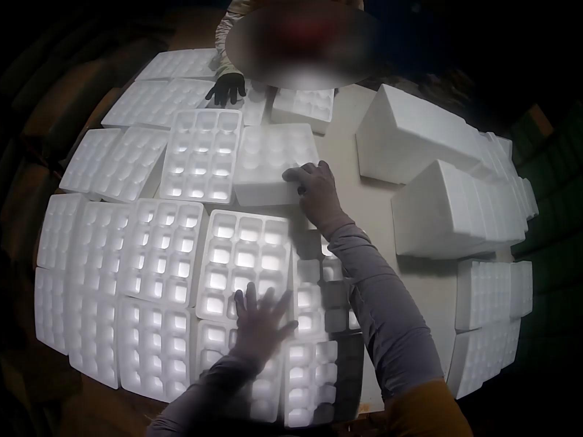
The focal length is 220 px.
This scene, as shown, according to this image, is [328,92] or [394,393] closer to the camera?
[394,393]

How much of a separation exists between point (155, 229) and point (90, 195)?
261mm

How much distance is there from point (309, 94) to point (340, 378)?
0.803 metres

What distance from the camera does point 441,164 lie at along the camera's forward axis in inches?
17.15

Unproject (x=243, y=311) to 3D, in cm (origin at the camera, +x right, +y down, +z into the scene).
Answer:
(-9.5, 18.8, 41.6)

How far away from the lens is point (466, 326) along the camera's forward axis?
49.9cm

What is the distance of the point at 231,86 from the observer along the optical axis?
53.7 cm

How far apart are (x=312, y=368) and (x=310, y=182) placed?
38.3cm

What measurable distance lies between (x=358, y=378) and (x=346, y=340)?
0.360ft

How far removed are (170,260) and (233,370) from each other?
26.9cm

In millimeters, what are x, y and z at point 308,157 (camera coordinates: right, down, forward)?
(41, -139, 493)

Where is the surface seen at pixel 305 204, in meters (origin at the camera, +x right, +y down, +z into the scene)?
(0.024, -0.024, 0.384)

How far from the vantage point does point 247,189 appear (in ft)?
1.501

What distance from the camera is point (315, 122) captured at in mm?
649

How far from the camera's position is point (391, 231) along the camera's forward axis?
626mm

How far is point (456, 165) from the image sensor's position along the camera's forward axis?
45.2 centimetres

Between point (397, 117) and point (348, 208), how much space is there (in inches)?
11.85

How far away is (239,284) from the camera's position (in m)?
0.488

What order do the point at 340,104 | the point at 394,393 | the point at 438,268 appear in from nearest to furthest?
the point at 394,393 → the point at 438,268 → the point at 340,104

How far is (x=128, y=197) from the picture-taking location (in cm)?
45.1

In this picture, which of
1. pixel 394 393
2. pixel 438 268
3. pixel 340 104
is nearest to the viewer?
pixel 394 393

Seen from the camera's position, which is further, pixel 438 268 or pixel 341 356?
pixel 438 268
